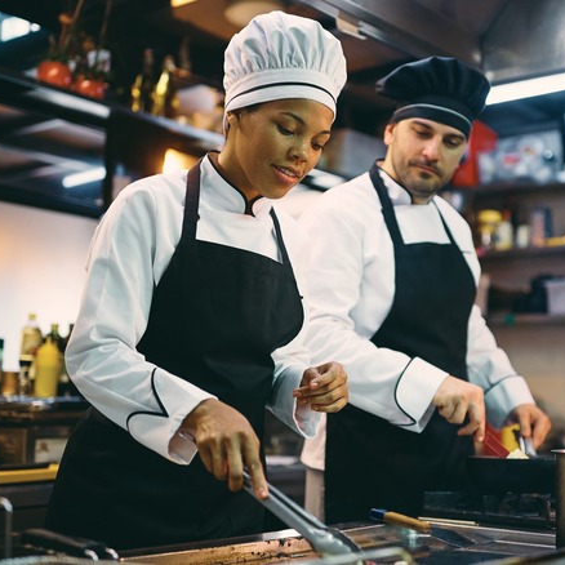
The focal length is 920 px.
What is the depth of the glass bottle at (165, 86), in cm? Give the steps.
Edges: (166, 55), (160, 116)
Real size ~ 26.0 cm
Size in pixels = sqrt((166 - 160)**2 + (116 - 55)**2) = 61 px
Distance from the camera = focal length * real size / size in pixels = 920 * 26.0 / 61 = 392.1 cm
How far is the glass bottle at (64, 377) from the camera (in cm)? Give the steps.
Edges: (69, 323), (69, 396)
Real size ~ 27.7 cm
Size in pixels = 396 - 323 = 73 px
Distance from the camera = focal length * real size / size in pixels = 920 * 27.7 / 73 = 349.1 cm
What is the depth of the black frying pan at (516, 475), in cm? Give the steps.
Edges: (464, 475), (556, 475)
Real size ~ 17.9 cm
Size in pixels = 556 - 464 = 92 px
Distance from the camera = focal length * real size / size in pixels = 920 * 17.9 / 92 = 179.0 cm
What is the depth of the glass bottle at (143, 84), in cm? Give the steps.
Edges: (147, 48), (138, 112)
Real size ~ 27.4 cm
Size in pixels = sqrt((147 - 138)**2 + (112 - 48)**2) = 65 px
Distance from the camera = focal length * real size / size in pixels = 920 * 27.4 / 65 = 387.8 cm
